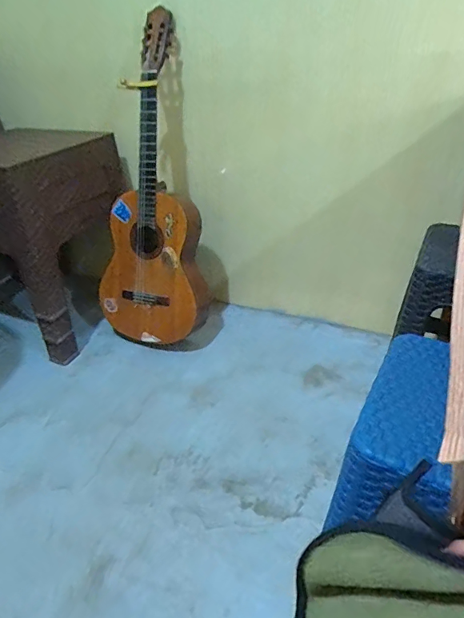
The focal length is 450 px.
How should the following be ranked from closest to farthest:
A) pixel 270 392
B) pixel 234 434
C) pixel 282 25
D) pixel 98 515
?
pixel 98 515 < pixel 234 434 < pixel 270 392 < pixel 282 25

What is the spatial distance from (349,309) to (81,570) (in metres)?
1.141

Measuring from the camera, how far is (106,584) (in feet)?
2.833

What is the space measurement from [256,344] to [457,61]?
99.6 cm

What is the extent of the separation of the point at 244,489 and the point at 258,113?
1215 millimetres

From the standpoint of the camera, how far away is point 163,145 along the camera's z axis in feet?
4.998

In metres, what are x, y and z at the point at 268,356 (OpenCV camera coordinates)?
(0.118, 0.153, 1.460)

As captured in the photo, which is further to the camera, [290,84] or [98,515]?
[290,84]

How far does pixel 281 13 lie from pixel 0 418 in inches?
59.27

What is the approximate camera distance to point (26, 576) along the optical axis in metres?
0.883

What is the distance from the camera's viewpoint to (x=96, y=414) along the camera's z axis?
122.8cm

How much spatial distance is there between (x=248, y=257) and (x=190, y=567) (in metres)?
1.053

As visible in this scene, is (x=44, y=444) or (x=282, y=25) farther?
(x=282, y=25)

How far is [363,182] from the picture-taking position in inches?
58.20

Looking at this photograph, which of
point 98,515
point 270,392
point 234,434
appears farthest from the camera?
point 270,392

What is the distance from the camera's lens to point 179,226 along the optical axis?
137.2 cm

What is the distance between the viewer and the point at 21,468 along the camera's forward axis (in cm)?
111.5

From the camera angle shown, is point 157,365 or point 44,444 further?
point 157,365

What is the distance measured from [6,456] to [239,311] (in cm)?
87.7

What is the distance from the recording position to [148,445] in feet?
3.654

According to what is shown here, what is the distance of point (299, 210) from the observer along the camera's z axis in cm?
159.0

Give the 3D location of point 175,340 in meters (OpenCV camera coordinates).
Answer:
(-0.183, 0.101, 1.459)

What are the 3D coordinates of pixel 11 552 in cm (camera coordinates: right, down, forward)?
(-45.7, 50.6, 93.6)
